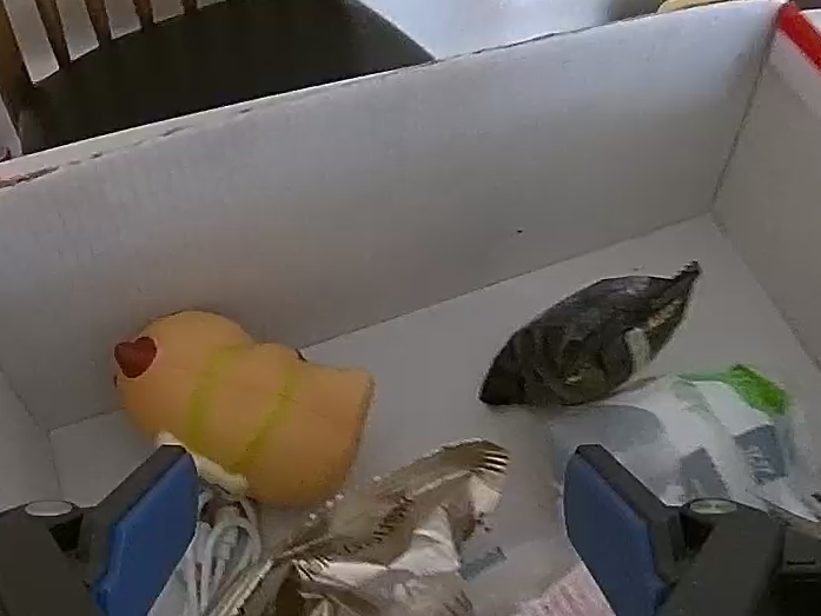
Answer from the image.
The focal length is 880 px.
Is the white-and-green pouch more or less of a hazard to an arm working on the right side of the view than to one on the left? More
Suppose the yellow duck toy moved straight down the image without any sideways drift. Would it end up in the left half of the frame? Yes
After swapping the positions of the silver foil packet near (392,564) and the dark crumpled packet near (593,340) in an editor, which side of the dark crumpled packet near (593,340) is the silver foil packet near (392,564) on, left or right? Right
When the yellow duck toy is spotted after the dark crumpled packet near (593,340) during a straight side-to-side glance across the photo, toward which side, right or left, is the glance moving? Left
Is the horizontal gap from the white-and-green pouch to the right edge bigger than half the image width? No
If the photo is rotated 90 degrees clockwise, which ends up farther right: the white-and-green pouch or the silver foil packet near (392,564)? The white-and-green pouch
